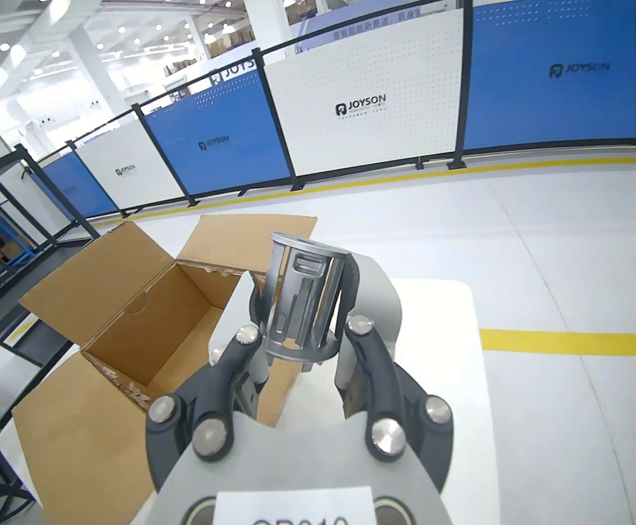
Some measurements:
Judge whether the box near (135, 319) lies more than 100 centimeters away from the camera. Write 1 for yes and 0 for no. 0
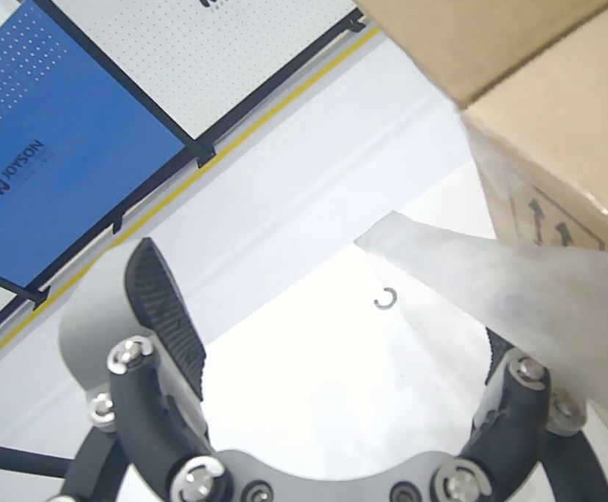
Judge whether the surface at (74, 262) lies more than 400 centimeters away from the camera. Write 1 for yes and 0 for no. 0
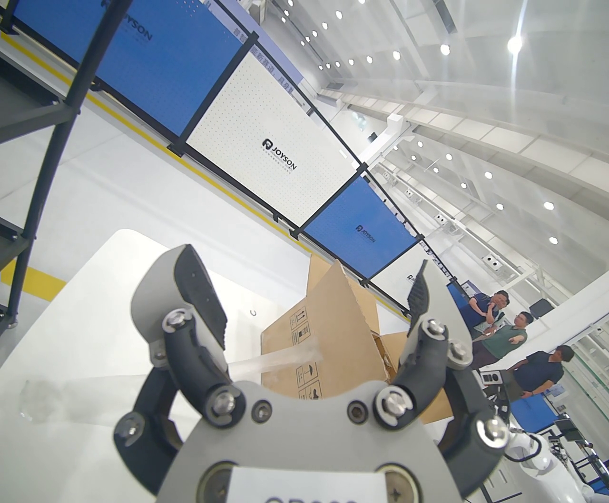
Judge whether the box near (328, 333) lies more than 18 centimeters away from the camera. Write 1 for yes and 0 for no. 1
